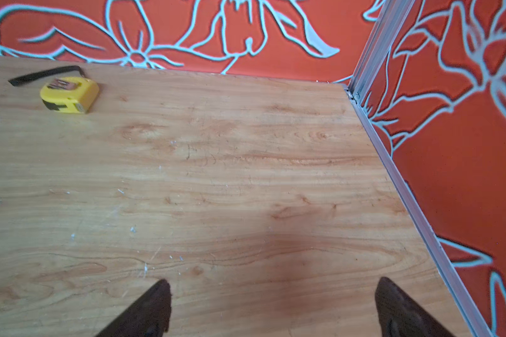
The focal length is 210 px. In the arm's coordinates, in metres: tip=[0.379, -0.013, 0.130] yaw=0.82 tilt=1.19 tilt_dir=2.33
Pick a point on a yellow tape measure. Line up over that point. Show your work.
Yellow tape measure: pixel (69, 94)
Spot straight below the gripper: (254, 327)
Offset right in the image ≈ -0.268 m
Offset up in the image ≈ 0.233 m
Image right, in the arm's axes = (cos(yaw), sin(yaw)) = (cos(0.82), sin(0.82)) = (0.682, 0.731)
Image up, in the arm's axes = (-sin(yaw), cos(yaw)) = (-0.731, 0.682)
Move = offset right × image right + offset up × image up = -0.268 × (0.682, 0.731) + 0.233 × (-0.731, 0.682) = (-0.353, -0.037) m
New position = tip + move = (0.379, -0.013) + (-0.353, -0.037) = (0.026, -0.050) m
Length of the move = √((-0.353)² + (-0.037)²) = 0.355 m
Lined up before moving (within 0.02 m)? 0.355 ≥ 0.02, so no
